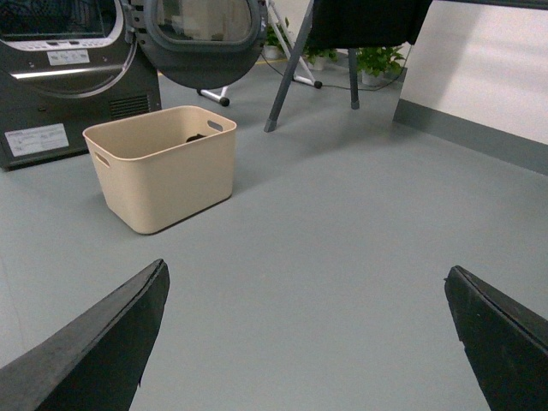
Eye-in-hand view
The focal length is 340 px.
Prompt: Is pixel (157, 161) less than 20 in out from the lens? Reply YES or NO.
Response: NO.

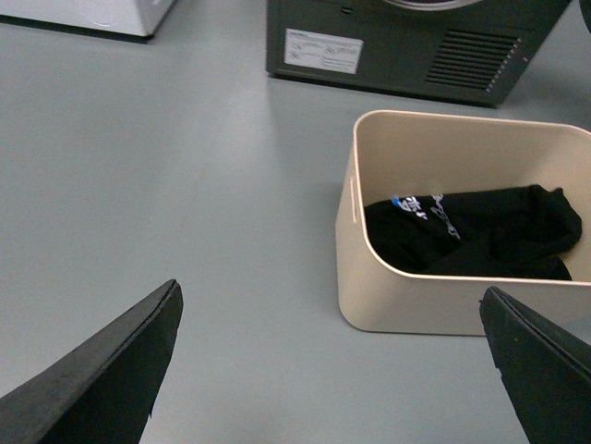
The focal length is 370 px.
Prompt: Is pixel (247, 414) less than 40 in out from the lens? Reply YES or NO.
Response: YES.

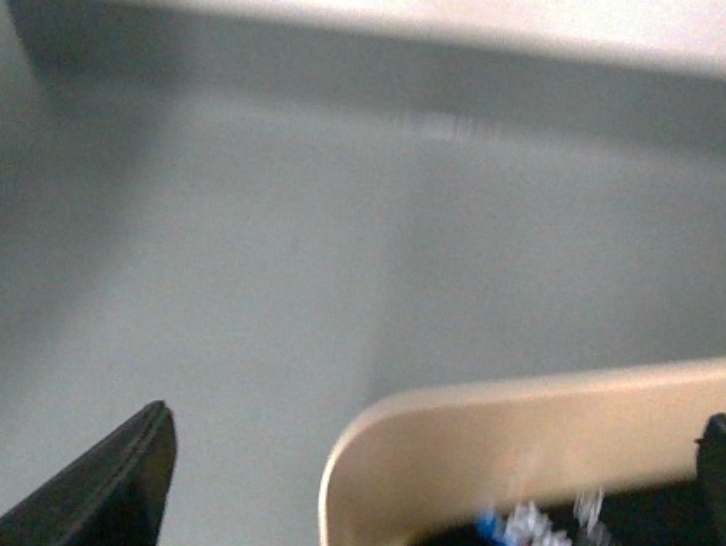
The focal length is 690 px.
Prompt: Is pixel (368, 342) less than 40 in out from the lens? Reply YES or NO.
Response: YES.

